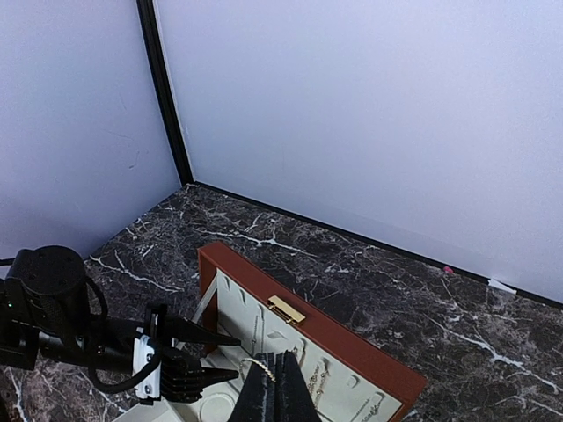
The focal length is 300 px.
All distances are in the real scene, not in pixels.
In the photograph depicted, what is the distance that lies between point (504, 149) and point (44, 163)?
87.3cm

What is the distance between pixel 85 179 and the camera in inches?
24.79

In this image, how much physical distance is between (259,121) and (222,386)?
0.501 m

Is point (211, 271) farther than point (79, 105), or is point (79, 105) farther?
point (79, 105)

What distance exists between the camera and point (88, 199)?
64.7 centimetres

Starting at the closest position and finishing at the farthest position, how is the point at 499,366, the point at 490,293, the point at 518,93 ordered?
the point at 518,93, the point at 499,366, the point at 490,293

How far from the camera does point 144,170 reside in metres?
0.768

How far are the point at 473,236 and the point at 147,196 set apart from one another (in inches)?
31.37

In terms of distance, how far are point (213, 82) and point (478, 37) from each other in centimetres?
53.3

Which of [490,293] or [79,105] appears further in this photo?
[79,105]

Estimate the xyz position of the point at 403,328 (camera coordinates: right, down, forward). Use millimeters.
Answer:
(203, 182, 417)

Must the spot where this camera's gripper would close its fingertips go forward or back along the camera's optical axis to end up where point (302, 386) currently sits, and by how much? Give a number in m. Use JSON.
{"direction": "back", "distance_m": 0.023}

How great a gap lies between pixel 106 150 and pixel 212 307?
538mm

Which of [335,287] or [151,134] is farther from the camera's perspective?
[151,134]

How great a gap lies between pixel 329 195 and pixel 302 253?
5.32 inches

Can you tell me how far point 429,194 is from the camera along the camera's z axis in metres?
0.478

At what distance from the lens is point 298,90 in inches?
20.51

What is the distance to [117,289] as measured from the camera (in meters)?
0.536

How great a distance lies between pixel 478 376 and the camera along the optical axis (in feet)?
1.063

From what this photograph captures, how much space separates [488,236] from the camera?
44.0 cm

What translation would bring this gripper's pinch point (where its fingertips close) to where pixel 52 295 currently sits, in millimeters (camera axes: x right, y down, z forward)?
(-164, 11, 83)

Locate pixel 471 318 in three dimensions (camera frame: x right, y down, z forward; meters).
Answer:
(0.329, 0.177, 0.403)

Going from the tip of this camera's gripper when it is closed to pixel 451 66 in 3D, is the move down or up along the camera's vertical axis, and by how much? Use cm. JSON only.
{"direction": "up", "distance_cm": 26.0}

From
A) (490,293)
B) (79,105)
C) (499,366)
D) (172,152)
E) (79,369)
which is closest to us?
(499,366)

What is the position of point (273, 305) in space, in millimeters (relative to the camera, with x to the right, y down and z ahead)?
(0, 72, 224)

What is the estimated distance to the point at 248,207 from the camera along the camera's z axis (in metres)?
0.716

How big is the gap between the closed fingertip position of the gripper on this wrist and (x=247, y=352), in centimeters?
24.7
